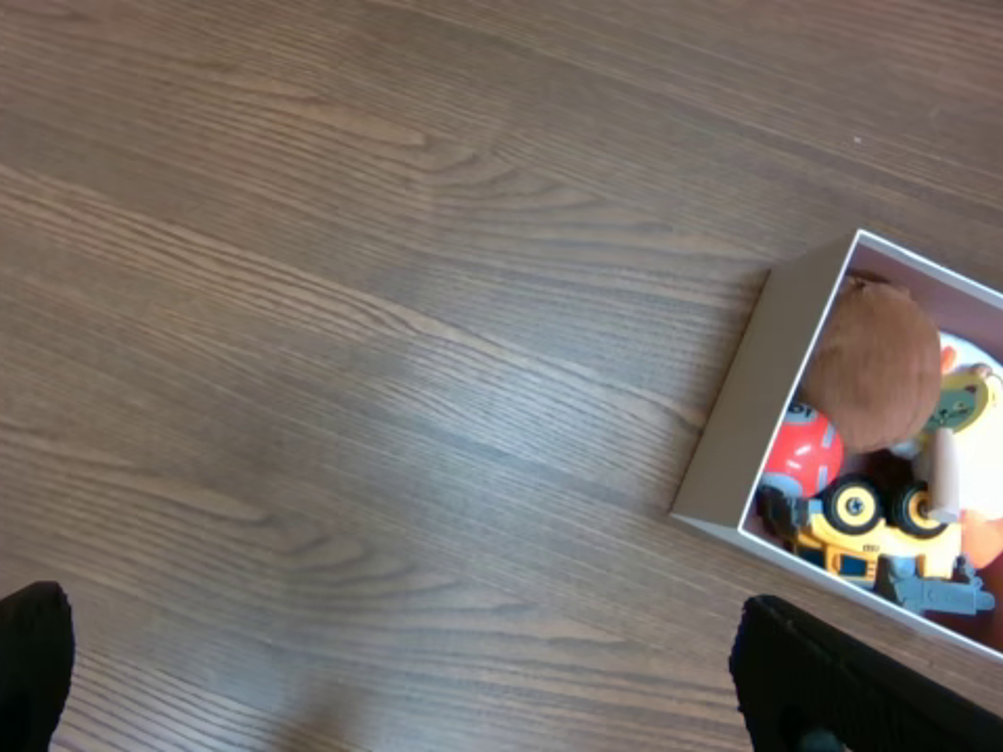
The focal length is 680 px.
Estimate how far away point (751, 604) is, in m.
0.09
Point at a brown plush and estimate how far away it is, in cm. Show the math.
Pixel: (872, 374)
Endpoints: (845, 445), (910, 295)
Apparent size = √((910 − 845)² + (445 − 295)²) = 163 px
True size ≈ 9.6 cm
Depth = focal length × true size ÷ apparent size = 680 × 9.6 ÷ 163 = 40.0 cm
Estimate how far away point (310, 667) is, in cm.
44.1
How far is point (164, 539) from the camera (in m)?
0.44
